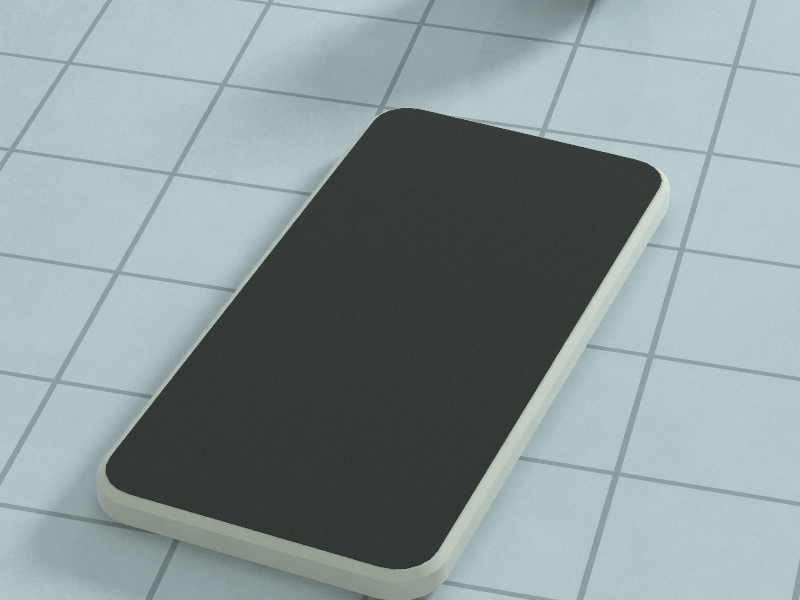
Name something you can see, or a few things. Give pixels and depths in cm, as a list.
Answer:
- phone (388, 354): 59.0 cm

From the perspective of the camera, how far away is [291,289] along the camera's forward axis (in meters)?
0.609

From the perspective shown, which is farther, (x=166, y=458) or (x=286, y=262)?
(x=286, y=262)

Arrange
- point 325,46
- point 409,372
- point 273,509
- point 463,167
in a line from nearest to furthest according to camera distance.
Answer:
point 273,509, point 409,372, point 463,167, point 325,46

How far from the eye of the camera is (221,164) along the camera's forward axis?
66.3 cm

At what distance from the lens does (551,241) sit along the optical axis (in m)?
0.624

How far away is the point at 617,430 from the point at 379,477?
57mm

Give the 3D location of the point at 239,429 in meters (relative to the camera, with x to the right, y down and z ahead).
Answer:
(-0.033, 0.027, 0.570)

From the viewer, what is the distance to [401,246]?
62.2 cm

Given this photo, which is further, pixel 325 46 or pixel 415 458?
pixel 325 46

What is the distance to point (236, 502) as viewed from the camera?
0.552 m

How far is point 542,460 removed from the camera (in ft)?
1.887

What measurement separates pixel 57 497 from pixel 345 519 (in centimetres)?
6.2

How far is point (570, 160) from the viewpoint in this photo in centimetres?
65.0

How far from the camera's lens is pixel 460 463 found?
1.843 ft

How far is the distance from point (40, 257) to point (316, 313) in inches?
2.84

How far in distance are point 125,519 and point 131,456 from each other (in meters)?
0.014

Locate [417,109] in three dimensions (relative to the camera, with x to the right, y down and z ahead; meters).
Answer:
(0.004, -0.046, 0.668)
